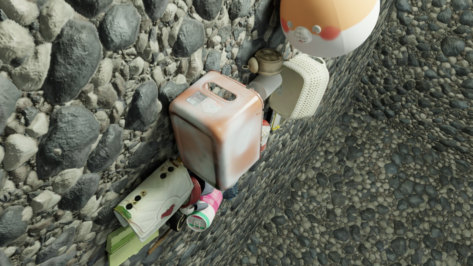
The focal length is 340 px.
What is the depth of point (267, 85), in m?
1.096
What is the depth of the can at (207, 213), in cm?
119.6
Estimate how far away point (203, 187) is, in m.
1.054
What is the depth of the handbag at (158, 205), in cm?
88.5
